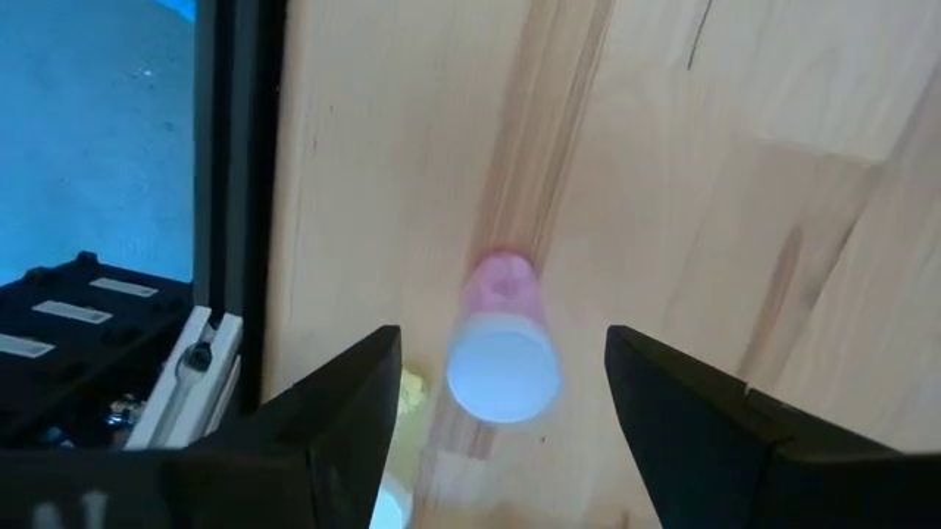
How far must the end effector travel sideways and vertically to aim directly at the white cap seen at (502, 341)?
0.4 cm left, 0.4 cm up
